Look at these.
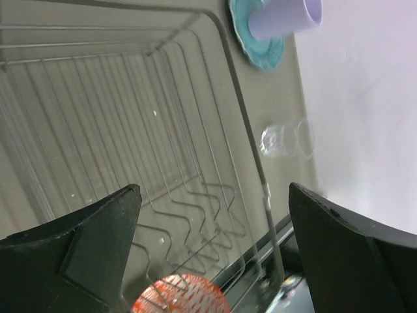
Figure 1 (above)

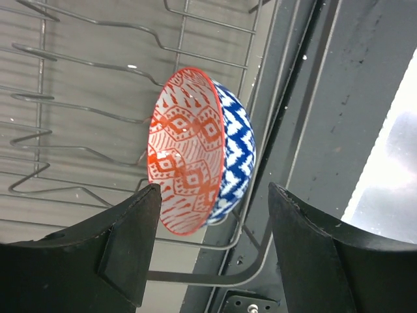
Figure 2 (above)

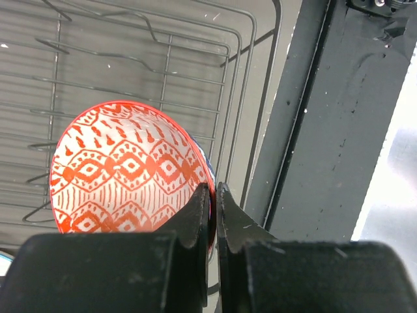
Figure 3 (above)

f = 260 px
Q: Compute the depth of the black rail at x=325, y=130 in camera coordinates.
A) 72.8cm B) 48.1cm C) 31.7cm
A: C
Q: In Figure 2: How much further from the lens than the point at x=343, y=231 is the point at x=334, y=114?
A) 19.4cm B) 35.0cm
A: A
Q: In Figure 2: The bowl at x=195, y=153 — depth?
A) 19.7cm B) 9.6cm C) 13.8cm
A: A
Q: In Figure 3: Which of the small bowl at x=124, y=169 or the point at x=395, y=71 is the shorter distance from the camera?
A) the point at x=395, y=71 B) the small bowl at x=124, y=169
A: B
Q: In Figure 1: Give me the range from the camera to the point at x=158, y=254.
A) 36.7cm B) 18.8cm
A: A
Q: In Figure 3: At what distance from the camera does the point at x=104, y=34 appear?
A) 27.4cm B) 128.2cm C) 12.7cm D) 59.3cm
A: A
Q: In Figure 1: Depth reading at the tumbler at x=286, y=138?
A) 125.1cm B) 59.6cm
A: B
